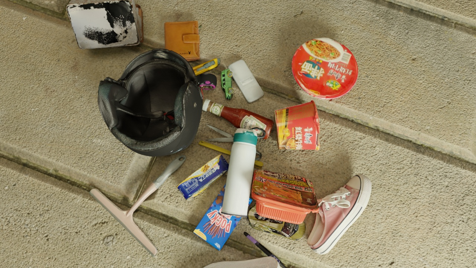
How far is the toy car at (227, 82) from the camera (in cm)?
99.8
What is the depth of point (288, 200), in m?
0.826
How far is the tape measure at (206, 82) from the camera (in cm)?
98.9
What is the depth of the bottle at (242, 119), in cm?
96.1
